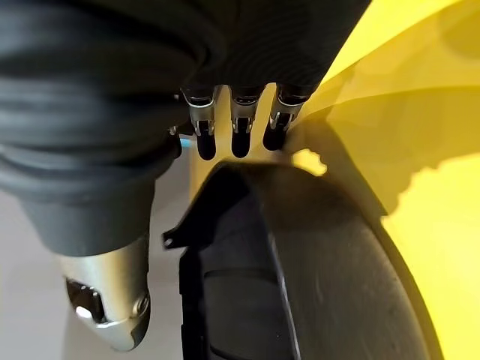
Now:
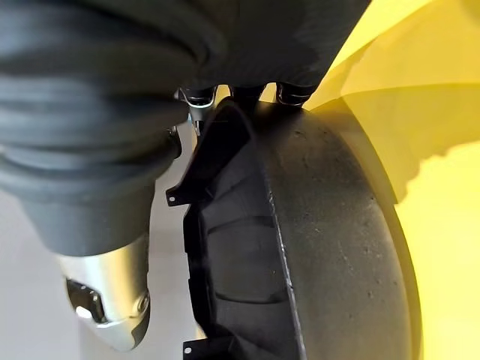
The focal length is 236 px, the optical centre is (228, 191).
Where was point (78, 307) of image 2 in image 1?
on the gripper
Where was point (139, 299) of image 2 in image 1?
on the gripper
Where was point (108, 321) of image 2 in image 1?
on the gripper
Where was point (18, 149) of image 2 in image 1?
on the gripper
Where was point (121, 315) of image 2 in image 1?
on the gripper
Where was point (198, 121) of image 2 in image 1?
on the gripper
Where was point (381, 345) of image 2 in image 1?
out of view
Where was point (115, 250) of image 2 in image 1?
on the gripper
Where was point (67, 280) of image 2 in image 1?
on the gripper
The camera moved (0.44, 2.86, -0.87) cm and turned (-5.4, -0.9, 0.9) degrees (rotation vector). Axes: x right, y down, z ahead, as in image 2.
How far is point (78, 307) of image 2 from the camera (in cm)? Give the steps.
Same point in image 1: it moves with the camera, so can't triangulate
Depth ≈ 8.4 cm
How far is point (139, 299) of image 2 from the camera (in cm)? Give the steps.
Same point in image 1: it moves with the camera, so can't triangulate
Depth ≈ 9.4 cm
